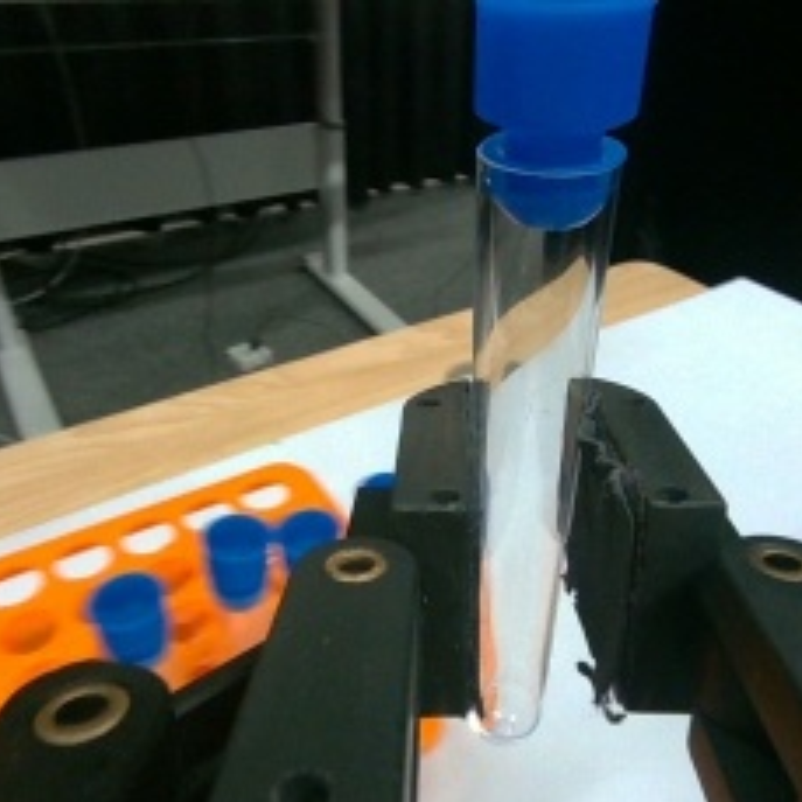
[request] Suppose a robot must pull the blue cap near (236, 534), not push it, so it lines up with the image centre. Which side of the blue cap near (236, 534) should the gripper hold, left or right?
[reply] right
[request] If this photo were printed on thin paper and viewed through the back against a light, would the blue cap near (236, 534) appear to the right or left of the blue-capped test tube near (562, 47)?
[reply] right
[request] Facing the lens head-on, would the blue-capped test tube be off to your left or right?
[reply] left
